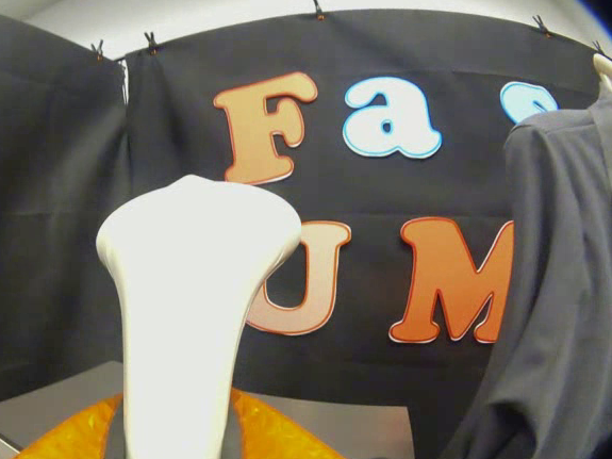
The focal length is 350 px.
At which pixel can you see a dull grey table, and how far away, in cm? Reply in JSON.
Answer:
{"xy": [357, 433], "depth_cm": 36.3}

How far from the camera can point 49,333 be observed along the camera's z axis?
0.628 metres

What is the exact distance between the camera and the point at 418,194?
82.9 centimetres

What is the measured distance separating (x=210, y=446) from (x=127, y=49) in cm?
148.1

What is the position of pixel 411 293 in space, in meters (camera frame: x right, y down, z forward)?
(0.263, 0.163, 0.802)

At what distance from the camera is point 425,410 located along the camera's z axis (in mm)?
757

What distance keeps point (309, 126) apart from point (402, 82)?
1.028 feet

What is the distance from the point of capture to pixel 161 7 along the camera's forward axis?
114.3cm

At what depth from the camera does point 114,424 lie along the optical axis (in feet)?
0.288

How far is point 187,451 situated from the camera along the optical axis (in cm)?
8.3

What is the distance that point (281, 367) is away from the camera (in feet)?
2.813

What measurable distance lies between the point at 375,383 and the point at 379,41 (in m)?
1.051

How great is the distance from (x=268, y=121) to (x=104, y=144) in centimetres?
49.7

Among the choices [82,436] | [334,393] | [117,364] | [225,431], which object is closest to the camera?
[82,436]

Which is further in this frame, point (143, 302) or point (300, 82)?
point (300, 82)

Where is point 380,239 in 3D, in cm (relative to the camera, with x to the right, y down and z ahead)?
(18.4, 2.4, 83.9)

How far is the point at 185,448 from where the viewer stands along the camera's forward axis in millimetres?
83

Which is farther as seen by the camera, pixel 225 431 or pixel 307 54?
pixel 307 54
